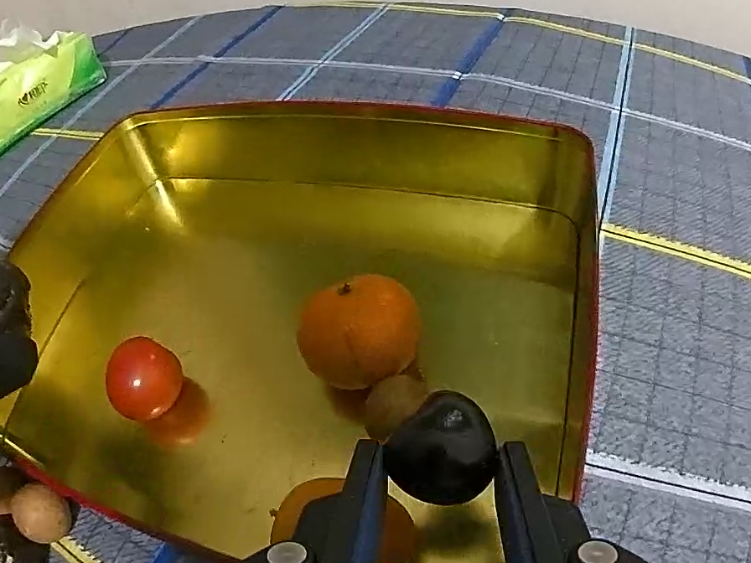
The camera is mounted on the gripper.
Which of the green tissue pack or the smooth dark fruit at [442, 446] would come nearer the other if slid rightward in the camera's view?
The green tissue pack
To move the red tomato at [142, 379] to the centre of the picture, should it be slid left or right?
Right
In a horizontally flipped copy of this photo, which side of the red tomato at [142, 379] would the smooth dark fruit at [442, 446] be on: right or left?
Left
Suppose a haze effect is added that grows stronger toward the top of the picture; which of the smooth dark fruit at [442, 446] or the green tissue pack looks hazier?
The green tissue pack
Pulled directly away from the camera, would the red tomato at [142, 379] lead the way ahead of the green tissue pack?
No
